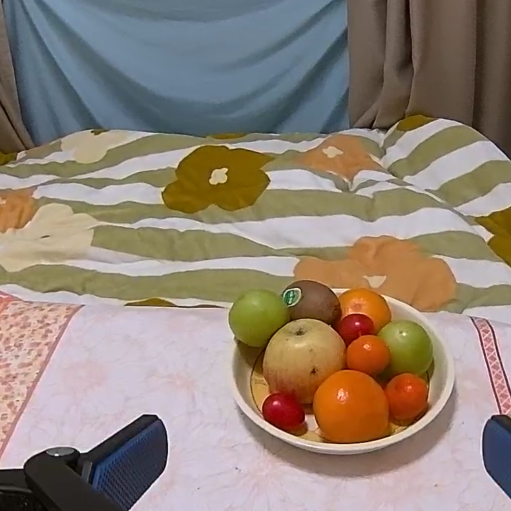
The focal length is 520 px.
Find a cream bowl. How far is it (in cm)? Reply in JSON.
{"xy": [420, 424], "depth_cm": 39.0}
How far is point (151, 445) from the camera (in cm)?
11.3
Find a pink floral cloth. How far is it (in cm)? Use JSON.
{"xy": [149, 372], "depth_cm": 48.0}
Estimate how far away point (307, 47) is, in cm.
149.1
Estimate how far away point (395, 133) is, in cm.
136.2
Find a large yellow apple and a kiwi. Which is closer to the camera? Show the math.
Large yellow apple: pixel (304, 361), depth ≈ 41.3 cm
Kiwi: pixel (312, 303), depth ≈ 46.6 cm
Depths: 41.3 < 46.6
Closer to the camera: large yellow apple
